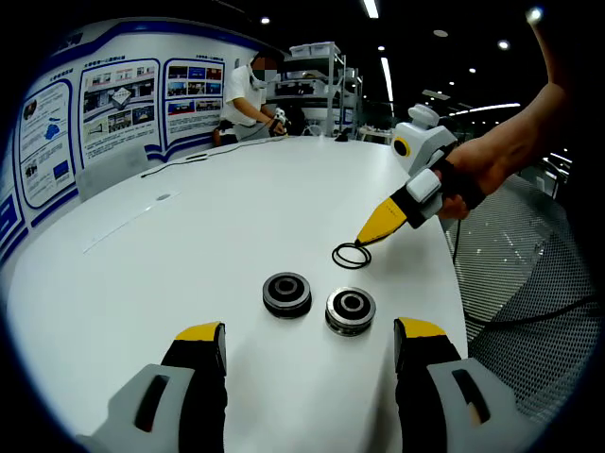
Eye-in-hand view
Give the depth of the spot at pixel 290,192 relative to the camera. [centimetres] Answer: 41.1 centimetres
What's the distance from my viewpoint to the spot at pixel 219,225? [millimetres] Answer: 293 millimetres
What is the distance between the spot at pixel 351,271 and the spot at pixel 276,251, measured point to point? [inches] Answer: 3.6 inches
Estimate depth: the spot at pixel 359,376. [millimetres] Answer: 115 millimetres
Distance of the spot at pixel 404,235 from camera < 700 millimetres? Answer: yes
